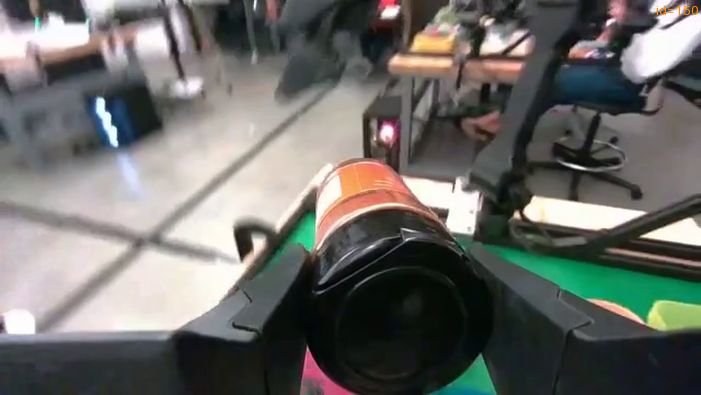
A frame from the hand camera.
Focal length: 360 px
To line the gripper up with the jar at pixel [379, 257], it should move 0.2 inches to the left and 0.6 inches up.
